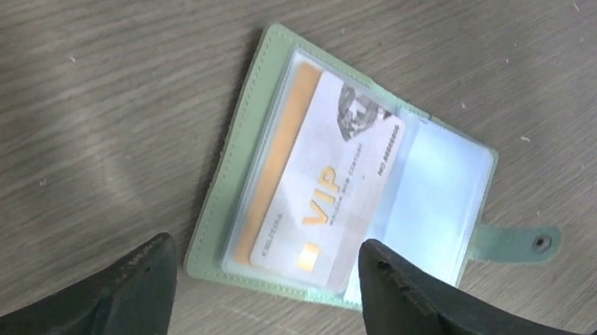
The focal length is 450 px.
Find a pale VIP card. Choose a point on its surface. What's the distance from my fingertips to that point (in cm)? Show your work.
Where the fingertips would meet: at (265, 243), depth ~ 14.9 cm
Pale VIP card: at (339, 164), depth ~ 19.6 cm
Forward = object depth - fingertip depth = 19.6 - 14.9 = 4.7 cm
Right of the fingertips ~ 3.1 cm
Down from the fingertips ~ -2.8 cm
Straight-line distance = sqrt(forward**2 + right**2 + down**2) = sqrt(4.7**2 + 3.1**2 + (-2.8)**2) = 6.3 cm
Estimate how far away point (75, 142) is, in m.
0.154
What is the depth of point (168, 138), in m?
0.169
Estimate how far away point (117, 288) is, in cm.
9.6
